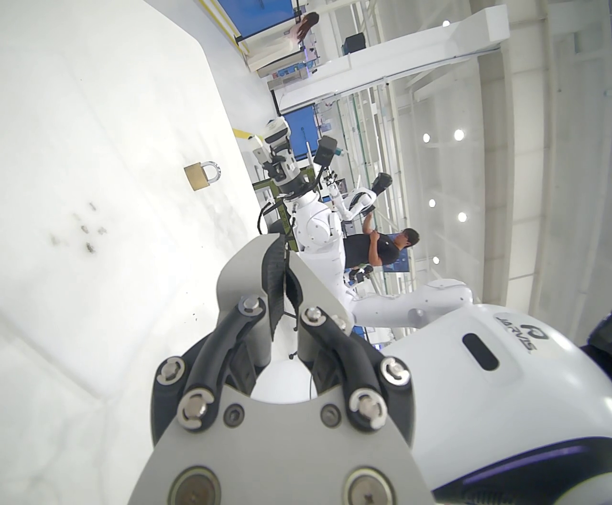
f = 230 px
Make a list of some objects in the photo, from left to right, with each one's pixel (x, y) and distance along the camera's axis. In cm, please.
brass padlock: [195, 174], 41.5 cm
blue screen: [250, 17], 299.0 cm

